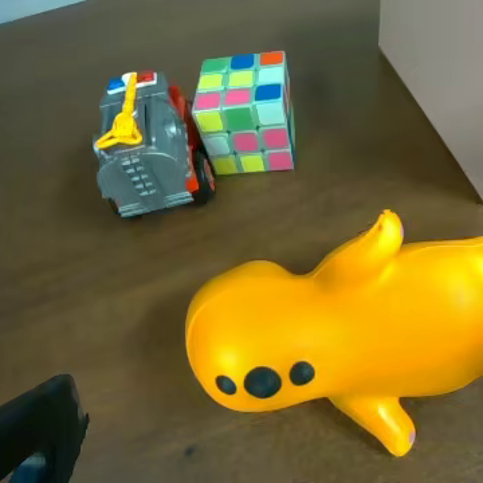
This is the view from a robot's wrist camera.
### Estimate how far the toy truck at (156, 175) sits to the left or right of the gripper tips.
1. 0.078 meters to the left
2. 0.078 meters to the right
1.

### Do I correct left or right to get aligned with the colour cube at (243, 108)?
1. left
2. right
1.

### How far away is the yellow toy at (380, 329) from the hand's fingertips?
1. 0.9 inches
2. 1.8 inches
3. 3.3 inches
3.

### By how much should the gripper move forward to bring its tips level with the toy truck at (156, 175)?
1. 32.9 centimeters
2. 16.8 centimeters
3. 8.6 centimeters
2.

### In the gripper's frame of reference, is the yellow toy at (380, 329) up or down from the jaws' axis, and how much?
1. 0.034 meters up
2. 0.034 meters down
2.

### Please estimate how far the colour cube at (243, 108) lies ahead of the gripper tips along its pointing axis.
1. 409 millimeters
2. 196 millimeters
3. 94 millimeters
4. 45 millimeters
2.

